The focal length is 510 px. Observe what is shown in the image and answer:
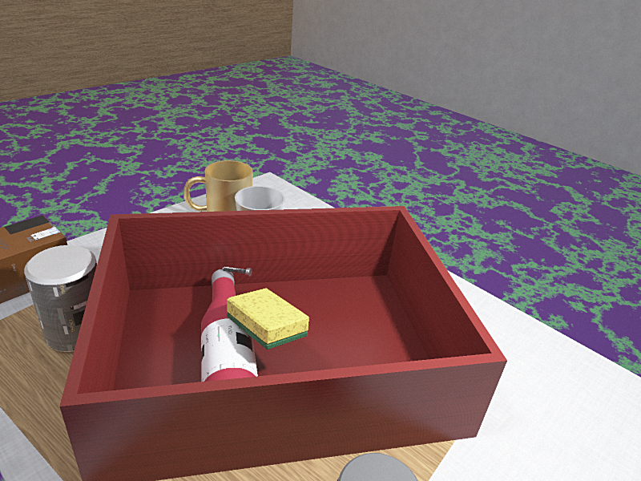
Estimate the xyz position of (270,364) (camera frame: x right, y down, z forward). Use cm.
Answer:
(-6.1, 15.0, 61.5)

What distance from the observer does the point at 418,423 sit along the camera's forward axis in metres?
0.52

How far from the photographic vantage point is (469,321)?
53.8cm

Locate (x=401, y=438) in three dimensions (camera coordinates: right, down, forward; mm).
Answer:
(85, 207, 530)

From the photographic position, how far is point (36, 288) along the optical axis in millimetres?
553

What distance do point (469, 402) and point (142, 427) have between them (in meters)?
0.32

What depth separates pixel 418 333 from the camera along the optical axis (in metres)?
0.67

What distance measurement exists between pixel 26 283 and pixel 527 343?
0.68 metres

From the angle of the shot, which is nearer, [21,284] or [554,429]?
[554,429]

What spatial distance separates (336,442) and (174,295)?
1.052 feet

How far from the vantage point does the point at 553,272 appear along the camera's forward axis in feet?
6.94

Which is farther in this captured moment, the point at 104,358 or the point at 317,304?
the point at 317,304

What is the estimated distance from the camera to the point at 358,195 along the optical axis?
8.347 ft

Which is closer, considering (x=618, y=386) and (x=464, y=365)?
(x=464, y=365)

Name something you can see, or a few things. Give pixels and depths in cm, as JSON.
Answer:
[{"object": "sponge", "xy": [267, 318], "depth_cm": 54.4}, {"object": "mug", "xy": [219, 188], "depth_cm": 81.6}, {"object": "can", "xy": [61, 292], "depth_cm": 55.6}]

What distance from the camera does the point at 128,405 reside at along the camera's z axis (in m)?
0.42

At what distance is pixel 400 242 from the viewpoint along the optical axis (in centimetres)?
72.6

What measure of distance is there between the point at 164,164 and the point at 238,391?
2386mm
